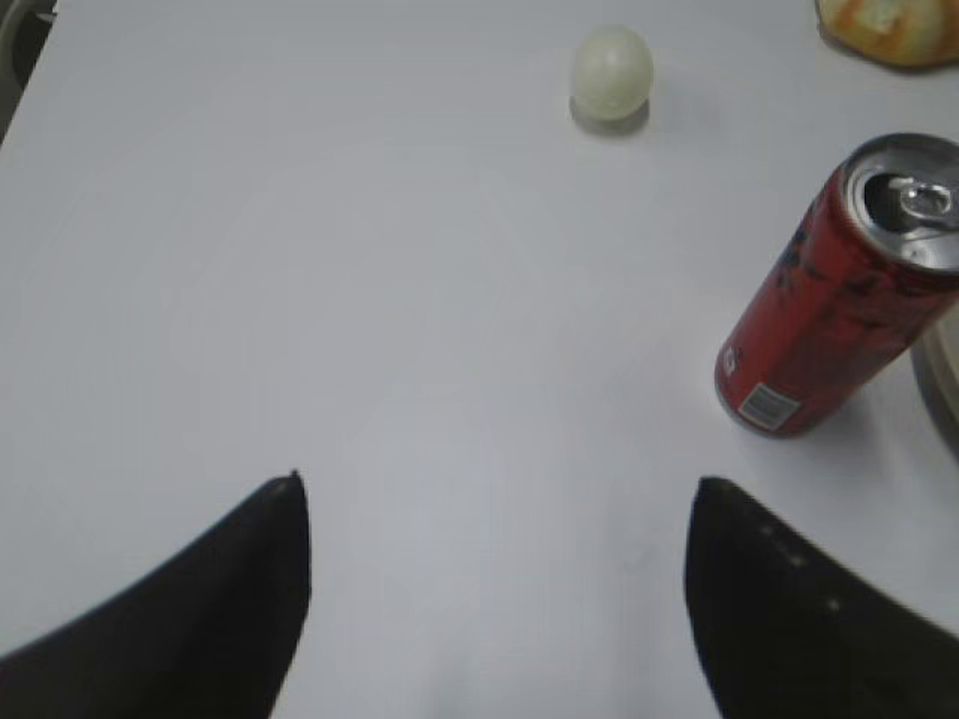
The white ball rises 0.042m from the work surface.
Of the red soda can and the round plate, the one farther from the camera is the round plate.
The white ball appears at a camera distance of 0.395m.
